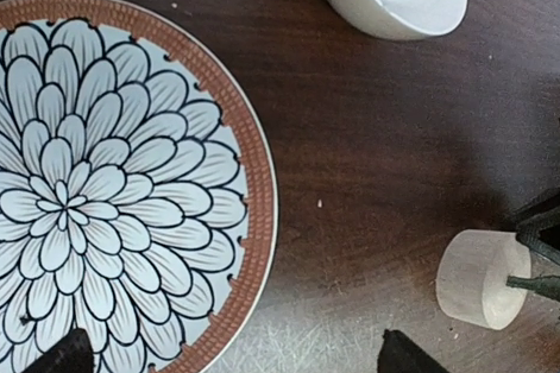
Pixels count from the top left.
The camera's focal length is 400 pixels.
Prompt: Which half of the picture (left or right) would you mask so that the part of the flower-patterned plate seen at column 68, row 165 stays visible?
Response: right

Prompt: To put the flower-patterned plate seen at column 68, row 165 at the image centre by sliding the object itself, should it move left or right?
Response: right

